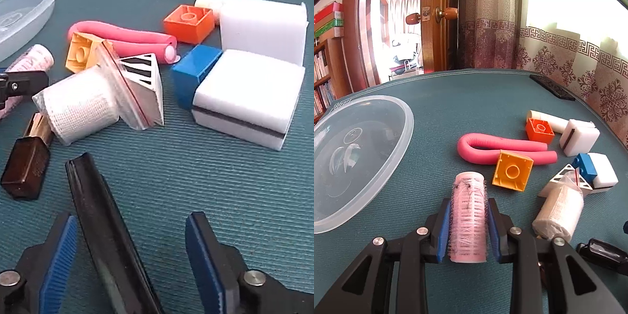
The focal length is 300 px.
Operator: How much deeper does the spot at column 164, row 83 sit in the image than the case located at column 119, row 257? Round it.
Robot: 4 inches
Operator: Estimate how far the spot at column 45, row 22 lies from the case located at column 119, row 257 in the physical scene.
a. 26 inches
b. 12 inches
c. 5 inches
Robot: b. 12 inches
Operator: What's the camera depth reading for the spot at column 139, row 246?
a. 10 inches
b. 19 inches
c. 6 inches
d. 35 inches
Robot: c. 6 inches
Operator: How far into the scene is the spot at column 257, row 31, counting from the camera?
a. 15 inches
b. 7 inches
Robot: b. 7 inches
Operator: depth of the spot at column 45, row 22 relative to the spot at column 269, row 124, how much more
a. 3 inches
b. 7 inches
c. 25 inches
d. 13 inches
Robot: b. 7 inches
